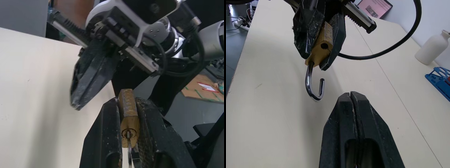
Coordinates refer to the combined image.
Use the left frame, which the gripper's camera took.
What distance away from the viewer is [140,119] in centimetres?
8.0

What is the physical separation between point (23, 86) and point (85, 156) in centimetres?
32.2

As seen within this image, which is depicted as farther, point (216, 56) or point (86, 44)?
point (216, 56)

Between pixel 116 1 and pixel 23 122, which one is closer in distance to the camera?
pixel 116 1

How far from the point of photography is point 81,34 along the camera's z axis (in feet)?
0.541

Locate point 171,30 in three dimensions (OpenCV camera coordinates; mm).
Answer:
(100, -91, 267)

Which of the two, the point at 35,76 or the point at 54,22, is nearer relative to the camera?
the point at 54,22

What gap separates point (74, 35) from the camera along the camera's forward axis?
0.162 m

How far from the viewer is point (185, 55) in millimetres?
318

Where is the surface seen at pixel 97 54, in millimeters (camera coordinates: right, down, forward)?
(-13, -25, 139)

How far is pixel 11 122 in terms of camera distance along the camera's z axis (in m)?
0.253

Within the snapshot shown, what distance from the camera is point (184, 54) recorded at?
318 millimetres

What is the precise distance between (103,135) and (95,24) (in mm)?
125

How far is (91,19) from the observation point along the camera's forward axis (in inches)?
6.41

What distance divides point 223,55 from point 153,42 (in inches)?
5.55

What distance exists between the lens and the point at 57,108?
0.307 metres

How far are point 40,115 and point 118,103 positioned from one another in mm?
234
